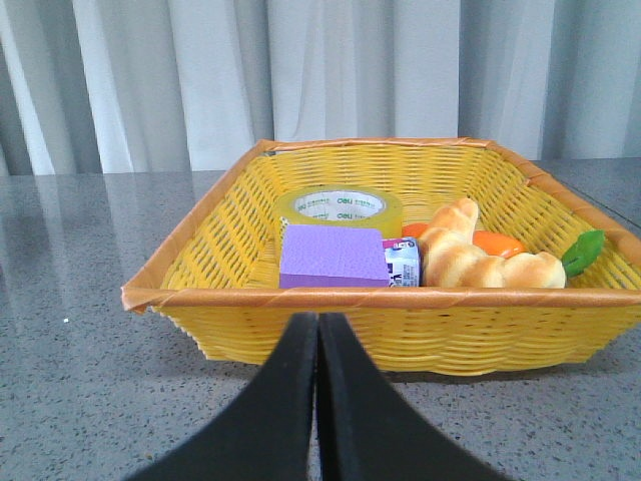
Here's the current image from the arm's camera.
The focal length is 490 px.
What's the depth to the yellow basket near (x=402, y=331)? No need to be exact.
About 251 mm.
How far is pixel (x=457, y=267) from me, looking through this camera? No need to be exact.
About 303 mm.
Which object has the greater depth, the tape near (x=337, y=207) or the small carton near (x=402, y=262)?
The tape.
